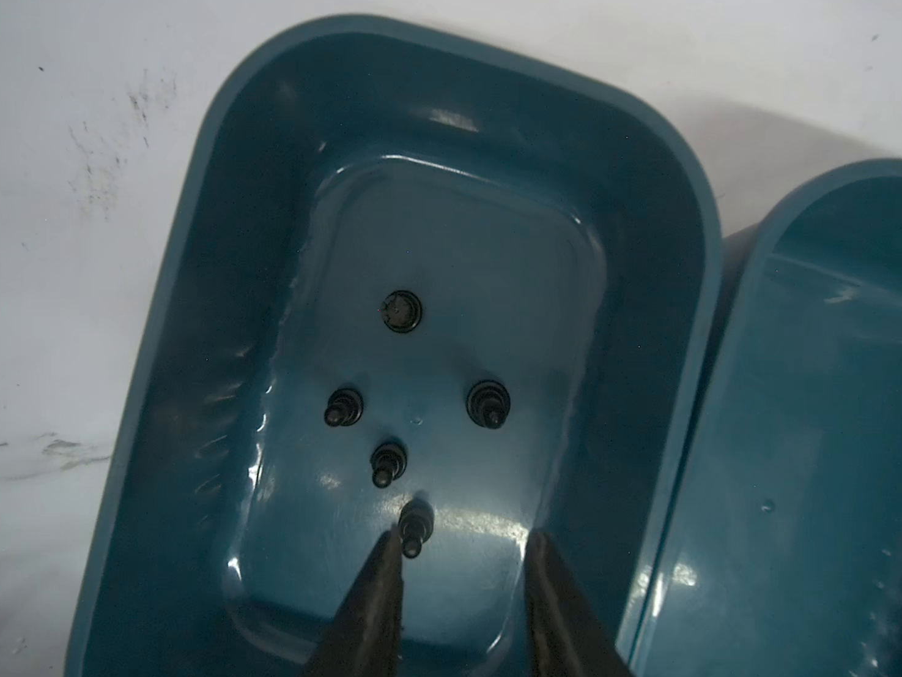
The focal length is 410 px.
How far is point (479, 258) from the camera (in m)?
0.188
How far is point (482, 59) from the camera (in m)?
0.125
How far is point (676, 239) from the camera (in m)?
0.138
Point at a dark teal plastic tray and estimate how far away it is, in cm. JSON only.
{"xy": [403, 156], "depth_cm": 18.4}
